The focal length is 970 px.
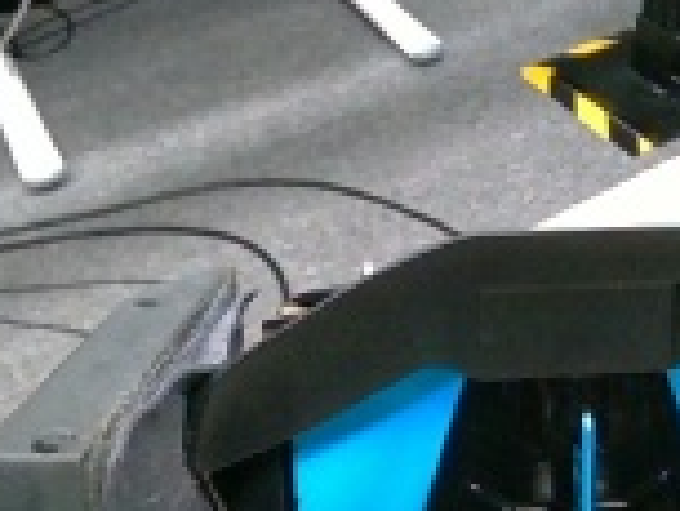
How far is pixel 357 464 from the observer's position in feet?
0.27

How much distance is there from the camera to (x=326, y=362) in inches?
3.00

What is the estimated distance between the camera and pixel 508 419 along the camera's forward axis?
0.258ft

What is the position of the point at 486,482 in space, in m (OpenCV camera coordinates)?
(0.012, 0.019, 0.080)

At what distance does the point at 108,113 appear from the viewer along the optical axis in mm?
1908

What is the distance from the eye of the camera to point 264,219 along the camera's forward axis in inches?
63.00

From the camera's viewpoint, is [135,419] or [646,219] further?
[646,219]

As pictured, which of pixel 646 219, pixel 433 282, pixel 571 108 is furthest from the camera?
pixel 571 108

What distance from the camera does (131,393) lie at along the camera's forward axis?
78mm

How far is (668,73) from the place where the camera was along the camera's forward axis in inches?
65.24

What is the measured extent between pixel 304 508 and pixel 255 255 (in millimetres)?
1461

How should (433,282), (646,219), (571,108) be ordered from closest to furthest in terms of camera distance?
(433,282) < (646,219) < (571,108)

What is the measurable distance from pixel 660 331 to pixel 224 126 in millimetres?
1783

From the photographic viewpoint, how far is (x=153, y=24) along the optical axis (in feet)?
7.08

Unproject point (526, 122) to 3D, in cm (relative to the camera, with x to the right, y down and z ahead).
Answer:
(33.9, -23.9, 171.4)

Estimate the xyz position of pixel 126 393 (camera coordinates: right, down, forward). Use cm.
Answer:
(-1.6, 1.1, 7.8)

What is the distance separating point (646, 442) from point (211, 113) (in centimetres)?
182.7

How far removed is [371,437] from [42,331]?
57.68 inches

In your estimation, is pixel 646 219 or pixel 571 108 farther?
pixel 571 108

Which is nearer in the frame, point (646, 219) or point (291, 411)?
point (291, 411)

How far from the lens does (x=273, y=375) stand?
77 millimetres

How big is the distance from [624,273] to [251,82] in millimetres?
1899
